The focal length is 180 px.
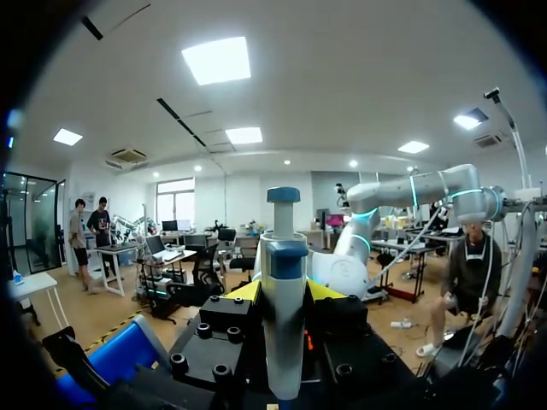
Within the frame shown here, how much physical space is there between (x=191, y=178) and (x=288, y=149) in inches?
133.44

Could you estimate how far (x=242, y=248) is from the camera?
3.015 m

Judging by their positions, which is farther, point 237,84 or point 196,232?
point 196,232

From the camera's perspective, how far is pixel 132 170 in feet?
11.139

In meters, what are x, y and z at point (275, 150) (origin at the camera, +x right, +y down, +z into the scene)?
(-0.141, -1.367, 3.787)

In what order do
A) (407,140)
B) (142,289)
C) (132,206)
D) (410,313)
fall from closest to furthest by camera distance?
(410,313), (142,289), (407,140), (132,206)

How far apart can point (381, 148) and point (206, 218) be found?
5156 millimetres

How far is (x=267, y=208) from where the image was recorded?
5.344 meters

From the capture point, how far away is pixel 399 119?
7.223ft

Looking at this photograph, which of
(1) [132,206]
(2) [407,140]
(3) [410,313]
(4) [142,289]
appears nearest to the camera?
(3) [410,313]

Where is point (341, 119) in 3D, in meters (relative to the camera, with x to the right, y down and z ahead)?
(0.947, -1.509, 2.510)

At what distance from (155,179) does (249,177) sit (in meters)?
3.193

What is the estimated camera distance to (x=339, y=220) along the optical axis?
203.71 inches

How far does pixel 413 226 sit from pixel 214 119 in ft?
16.529

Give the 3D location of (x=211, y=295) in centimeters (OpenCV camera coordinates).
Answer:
(-62.9, 72.8, 141.6)

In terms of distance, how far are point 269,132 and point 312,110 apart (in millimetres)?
982

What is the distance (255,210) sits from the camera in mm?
5301

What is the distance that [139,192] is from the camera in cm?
455.7

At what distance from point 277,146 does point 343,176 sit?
2831mm

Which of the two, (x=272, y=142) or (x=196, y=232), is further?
(x=196, y=232)

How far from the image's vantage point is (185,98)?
1.655 meters

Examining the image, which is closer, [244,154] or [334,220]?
[244,154]

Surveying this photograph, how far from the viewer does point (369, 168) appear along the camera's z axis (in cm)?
522.0
